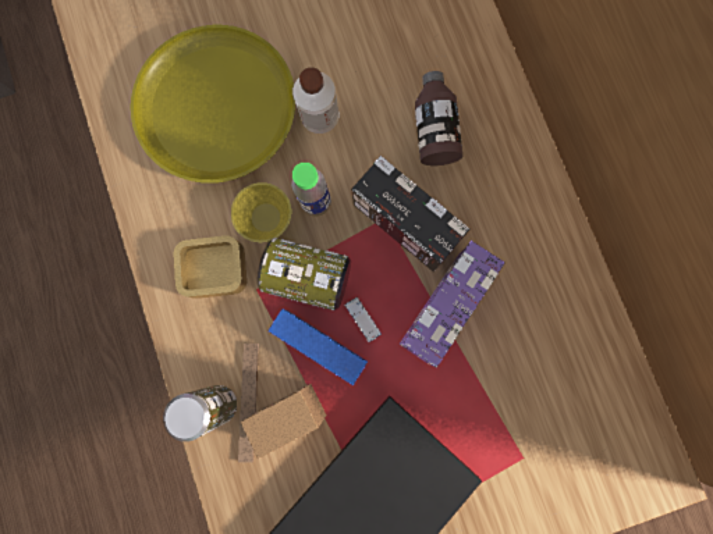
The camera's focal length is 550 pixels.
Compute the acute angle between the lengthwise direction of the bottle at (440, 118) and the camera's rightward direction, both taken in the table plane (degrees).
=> about 85°
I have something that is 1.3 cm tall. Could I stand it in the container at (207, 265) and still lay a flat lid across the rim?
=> yep
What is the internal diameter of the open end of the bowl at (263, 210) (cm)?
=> about 7.7 cm
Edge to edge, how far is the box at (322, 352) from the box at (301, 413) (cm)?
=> about 3.2 cm
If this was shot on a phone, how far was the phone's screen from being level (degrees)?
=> about 8°
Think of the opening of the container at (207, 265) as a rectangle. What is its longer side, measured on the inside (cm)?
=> about 7.2 cm
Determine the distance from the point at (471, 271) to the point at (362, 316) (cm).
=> about 16.8 cm
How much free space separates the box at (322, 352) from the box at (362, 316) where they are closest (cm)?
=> about 2.3 cm
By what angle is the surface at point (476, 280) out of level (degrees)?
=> about 0°
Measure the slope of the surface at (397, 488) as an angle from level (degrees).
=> about 0°
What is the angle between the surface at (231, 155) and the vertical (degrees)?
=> about 90°
